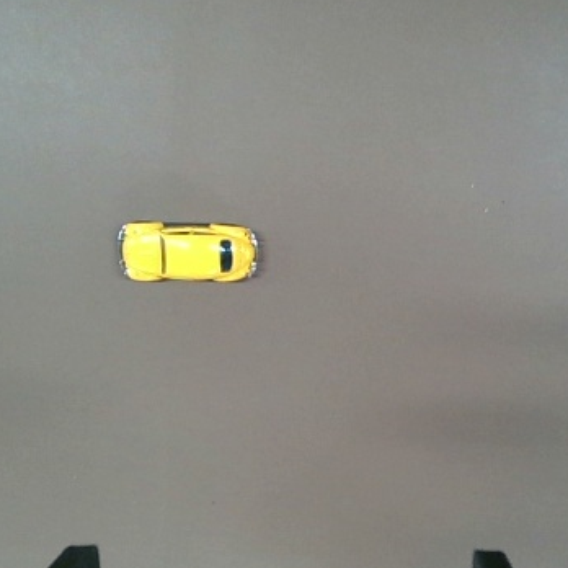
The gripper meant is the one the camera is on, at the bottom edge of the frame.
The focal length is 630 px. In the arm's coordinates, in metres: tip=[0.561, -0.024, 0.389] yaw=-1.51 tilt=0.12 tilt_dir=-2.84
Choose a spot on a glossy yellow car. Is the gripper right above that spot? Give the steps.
Glossy yellow car: pixel (157, 250)
Spot straight below the gripper: (303, 300)
Error right in the picture: about -0.114 m
Error up in the picture: about 0.047 m
Picture right, in the arm's axes = (cos(yaw), sin(yaw)) = (cos(-1.51), sin(-1.51)) = (0.061, -0.998)
Picture up, in the arm's axes = (-sin(yaw), cos(yaw)) = (0.998, 0.061)
Move = error right * picture right + error up * picture up = -0.114 * (0.061, -0.998) + 0.047 * (0.998, 0.061) = (0.040, 0.117) m
New position = tip + move = (0.561, -0.024) + (0.040, 0.117) = (0.601, 0.093) m
Length of the move = sqrt(0.040^2 + 0.117^2) = 0.124 m
Lined up (within 0.02 m)? 0.124 >= 0.02, so no
